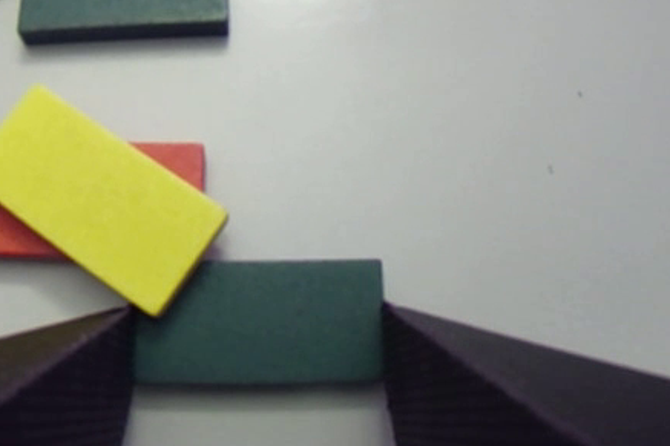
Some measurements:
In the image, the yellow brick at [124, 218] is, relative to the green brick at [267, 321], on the left.
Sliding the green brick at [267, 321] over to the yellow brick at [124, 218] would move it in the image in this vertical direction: up.
